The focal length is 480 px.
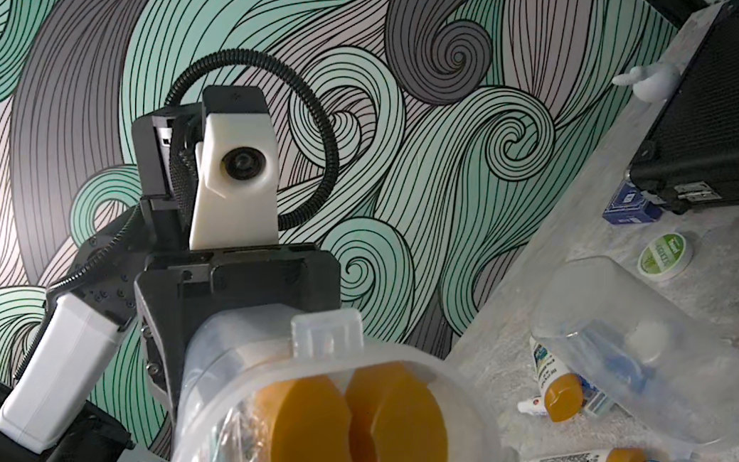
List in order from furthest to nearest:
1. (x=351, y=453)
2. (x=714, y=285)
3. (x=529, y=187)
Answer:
(x=529, y=187), (x=714, y=285), (x=351, y=453)

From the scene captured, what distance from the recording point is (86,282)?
32.8 centimetres

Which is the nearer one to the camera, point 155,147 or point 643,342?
point 155,147

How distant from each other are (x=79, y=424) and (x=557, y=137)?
0.741 meters

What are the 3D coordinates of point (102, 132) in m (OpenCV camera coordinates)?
(-0.399, -0.136, 0.680)

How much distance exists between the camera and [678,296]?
1.536ft

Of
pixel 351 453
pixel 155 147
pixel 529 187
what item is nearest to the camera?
pixel 351 453

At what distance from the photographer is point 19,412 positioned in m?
0.369

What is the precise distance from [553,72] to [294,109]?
0.386 m

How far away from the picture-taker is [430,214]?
2.554 feet

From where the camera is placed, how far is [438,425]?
12.5 centimetres

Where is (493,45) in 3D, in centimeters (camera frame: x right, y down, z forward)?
(17.3, -24.7, 76.2)

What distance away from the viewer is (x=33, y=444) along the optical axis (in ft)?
1.243

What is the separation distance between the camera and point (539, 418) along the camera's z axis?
1.674 ft

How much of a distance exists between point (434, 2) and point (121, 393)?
741mm

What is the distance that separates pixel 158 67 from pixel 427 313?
1.775 feet

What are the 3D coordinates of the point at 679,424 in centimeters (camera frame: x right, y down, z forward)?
(21.6, 13.1, 36.4)

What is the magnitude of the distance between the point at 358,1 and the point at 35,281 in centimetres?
63.5

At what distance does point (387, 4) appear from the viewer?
2.394 ft

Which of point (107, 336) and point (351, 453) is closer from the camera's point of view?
point (351, 453)

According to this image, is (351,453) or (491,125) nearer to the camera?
(351,453)

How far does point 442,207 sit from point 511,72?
0.675ft

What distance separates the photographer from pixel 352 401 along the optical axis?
0.397ft
